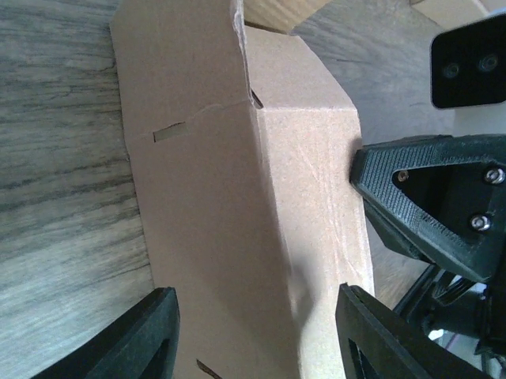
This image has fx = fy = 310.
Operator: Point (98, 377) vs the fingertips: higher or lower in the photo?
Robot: Lower
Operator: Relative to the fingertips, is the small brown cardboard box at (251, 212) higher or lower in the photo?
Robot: Higher
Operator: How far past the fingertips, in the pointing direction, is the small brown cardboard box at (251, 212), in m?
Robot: 0.015 meters
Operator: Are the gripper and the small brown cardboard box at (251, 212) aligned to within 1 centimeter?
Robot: No
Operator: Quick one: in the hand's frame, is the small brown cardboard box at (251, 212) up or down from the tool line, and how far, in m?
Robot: Up: 0.024 meters
